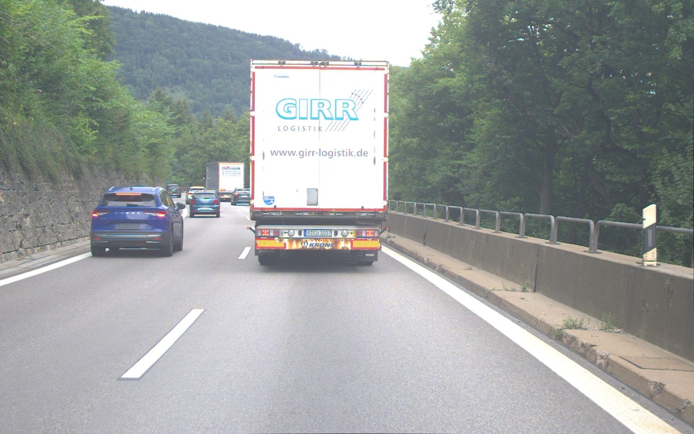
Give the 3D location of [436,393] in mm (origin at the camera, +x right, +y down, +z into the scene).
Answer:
(711, 1391, 9587)

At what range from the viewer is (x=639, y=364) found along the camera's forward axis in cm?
1043

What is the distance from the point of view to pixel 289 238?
22438 millimetres

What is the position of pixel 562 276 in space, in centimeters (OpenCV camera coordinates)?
(295, 85, 1675)

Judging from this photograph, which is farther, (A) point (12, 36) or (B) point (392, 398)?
(A) point (12, 36)

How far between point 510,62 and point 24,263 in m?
27.6

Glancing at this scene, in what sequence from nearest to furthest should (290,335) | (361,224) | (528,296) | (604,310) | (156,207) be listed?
(290,335)
(604,310)
(528,296)
(361,224)
(156,207)

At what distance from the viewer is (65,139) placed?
33426 mm

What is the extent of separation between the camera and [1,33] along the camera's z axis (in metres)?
23.4

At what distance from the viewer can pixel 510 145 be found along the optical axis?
48.5 m

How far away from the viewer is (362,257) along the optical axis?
23995 mm

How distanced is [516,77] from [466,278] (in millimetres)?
20732

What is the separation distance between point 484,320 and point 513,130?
34.4 meters

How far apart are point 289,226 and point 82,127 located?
617 inches

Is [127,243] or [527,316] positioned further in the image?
[127,243]

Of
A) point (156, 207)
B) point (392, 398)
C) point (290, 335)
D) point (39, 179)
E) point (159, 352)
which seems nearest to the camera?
point (392, 398)

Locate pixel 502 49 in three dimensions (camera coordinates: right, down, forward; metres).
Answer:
(5.42, -5.58, 42.57)

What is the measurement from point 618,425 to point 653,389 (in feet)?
3.44

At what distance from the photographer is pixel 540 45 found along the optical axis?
4344 cm

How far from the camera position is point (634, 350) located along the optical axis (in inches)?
454

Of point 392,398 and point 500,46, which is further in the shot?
point 500,46

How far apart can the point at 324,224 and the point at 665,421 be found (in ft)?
57.5

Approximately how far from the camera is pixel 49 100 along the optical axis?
96.8ft
